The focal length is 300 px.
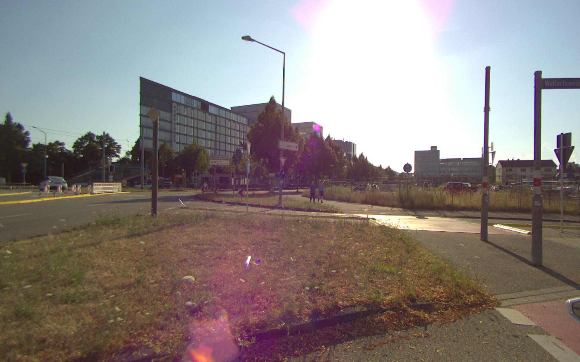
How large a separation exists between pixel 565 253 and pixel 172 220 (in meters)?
9.63

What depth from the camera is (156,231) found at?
701cm

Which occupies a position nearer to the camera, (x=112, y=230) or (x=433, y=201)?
(x=112, y=230)

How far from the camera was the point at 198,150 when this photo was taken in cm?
6756

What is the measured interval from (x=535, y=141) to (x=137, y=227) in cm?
897

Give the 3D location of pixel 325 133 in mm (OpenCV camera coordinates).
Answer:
(8550, -12094, 75520)

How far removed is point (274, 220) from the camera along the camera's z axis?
29.9ft

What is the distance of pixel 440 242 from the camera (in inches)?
285

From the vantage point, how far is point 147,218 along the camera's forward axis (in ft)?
28.7

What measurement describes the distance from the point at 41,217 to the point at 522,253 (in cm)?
1347

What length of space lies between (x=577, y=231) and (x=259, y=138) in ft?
124

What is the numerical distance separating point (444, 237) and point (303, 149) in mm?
48630

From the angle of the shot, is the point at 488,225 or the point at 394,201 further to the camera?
the point at 394,201

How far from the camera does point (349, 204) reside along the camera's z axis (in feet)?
62.8

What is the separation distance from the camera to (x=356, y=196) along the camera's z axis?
921 inches

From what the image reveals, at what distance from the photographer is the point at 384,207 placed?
17.4 m

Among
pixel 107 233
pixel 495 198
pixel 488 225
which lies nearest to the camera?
pixel 107 233

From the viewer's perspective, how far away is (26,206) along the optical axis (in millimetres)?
12328

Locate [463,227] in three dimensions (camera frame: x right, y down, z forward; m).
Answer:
(5.50, 1.38, 9.53)

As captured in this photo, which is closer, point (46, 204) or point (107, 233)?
point (107, 233)

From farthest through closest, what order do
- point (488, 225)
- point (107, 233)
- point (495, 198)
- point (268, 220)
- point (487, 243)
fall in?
point (495, 198), point (488, 225), point (268, 220), point (487, 243), point (107, 233)

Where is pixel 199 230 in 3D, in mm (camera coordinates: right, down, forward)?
(-2267, 1120, 7265)

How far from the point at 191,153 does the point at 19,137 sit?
34477 mm
